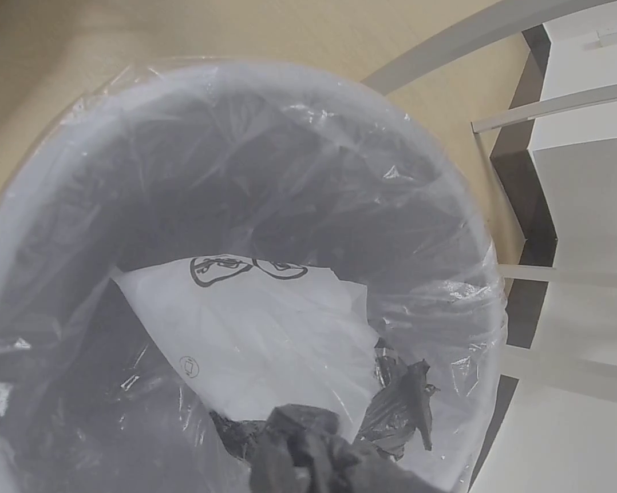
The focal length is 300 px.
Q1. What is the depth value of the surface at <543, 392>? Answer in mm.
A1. 443

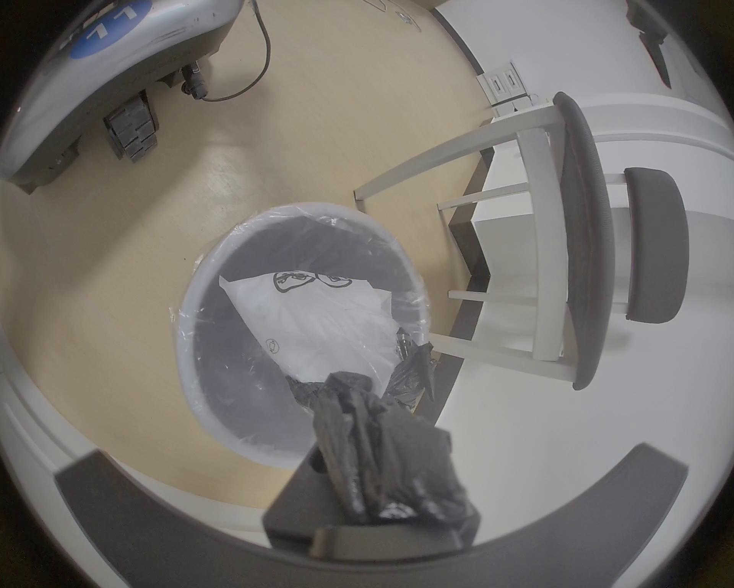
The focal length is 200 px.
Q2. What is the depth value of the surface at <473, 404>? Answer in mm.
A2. 532

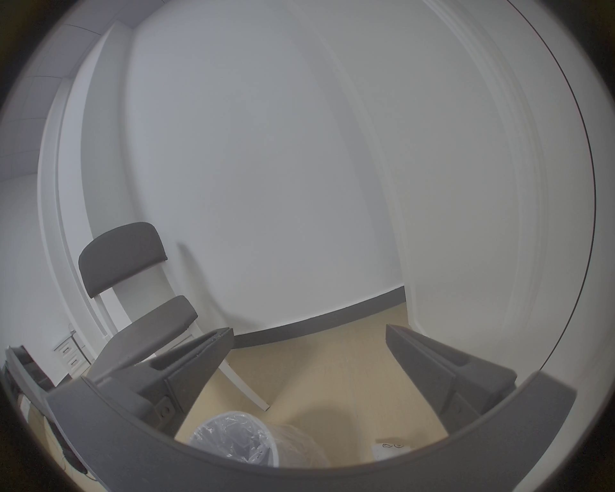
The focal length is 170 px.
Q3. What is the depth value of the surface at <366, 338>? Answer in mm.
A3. 605

